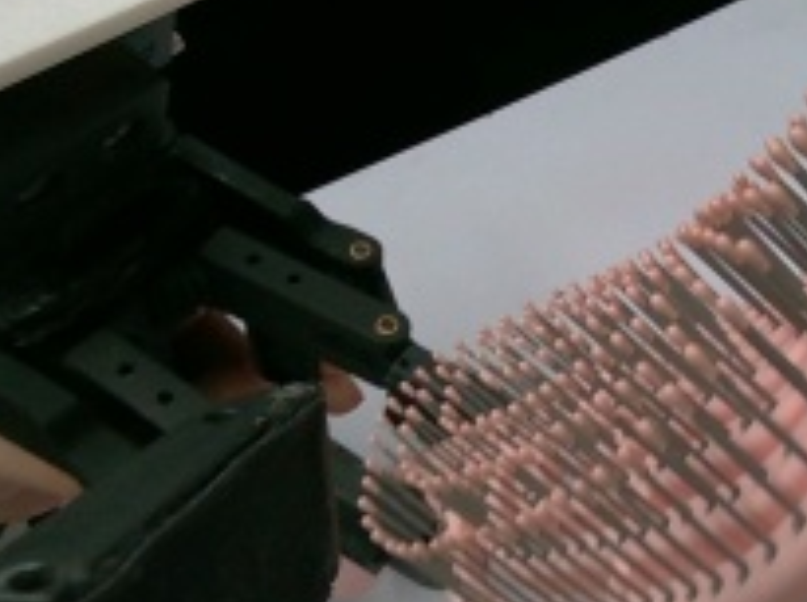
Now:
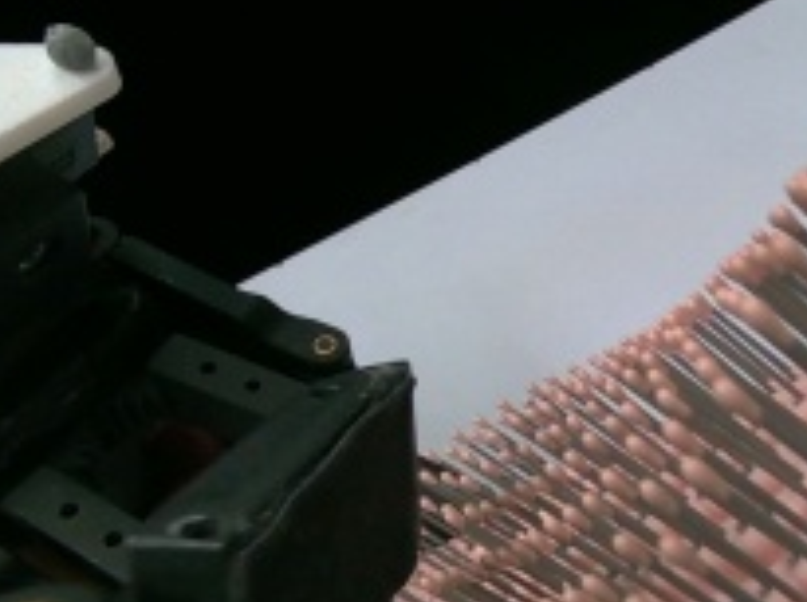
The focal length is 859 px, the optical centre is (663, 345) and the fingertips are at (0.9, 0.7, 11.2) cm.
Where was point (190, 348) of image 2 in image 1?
[238, 240]
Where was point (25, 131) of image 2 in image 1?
[132, 15]
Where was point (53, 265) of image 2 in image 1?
[130, 146]
